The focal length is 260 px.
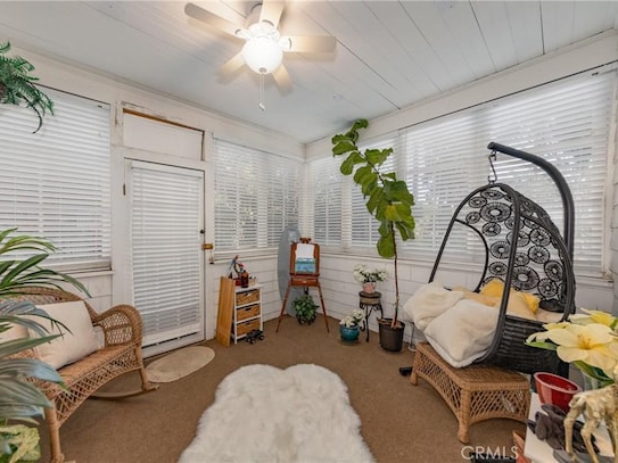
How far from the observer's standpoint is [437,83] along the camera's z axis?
2.59 metres

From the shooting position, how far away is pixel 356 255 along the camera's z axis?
3521 millimetres

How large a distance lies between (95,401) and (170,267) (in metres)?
1.23

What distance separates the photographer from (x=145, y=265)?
2518 mm

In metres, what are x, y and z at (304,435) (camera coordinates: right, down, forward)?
(-0.04, 1.22, 1.58)

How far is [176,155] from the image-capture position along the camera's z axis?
273 cm

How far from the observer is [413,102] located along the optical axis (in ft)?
9.72

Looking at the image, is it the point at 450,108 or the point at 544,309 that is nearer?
the point at 544,309

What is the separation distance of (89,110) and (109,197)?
2.54 feet

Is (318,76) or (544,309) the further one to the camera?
(318,76)

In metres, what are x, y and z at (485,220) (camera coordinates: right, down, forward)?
(1.47, -0.10, 2.37)

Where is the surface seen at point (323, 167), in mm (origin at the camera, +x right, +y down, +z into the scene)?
(188, -946, 3946)

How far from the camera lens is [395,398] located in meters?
2.03

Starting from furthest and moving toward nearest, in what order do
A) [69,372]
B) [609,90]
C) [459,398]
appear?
[609,90], [459,398], [69,372]

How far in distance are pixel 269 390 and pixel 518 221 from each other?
203cm

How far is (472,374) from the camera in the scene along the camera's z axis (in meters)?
1.72

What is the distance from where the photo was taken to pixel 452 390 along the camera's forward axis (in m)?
1.79

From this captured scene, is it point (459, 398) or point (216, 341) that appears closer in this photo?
point (459, 398)

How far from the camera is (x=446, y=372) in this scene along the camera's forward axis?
1789 millimetres

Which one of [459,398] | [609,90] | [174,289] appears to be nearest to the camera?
[459,398]

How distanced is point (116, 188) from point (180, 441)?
2.11 meters

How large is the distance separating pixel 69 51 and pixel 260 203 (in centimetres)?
228

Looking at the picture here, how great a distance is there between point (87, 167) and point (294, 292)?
2.79m
